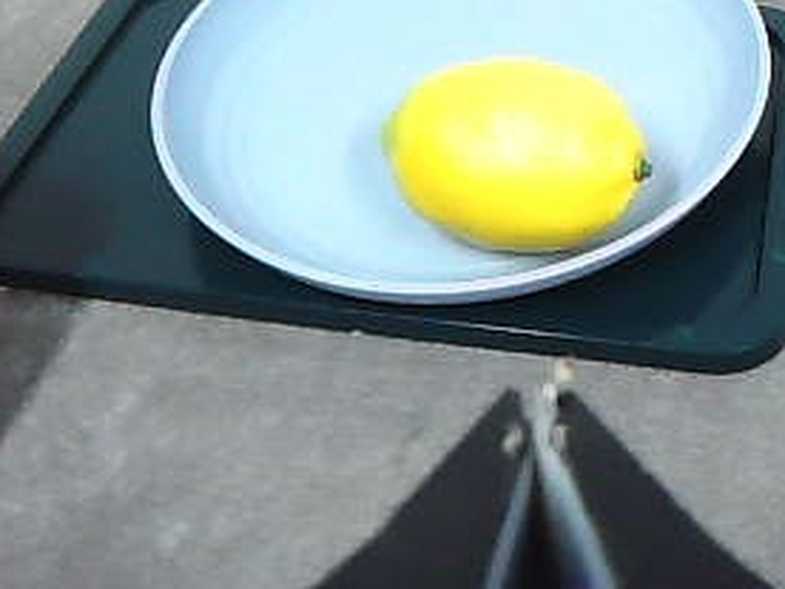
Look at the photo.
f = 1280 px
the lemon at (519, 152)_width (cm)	7
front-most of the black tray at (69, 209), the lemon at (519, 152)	lemon
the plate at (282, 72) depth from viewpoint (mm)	438
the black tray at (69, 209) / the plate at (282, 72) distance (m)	0.08
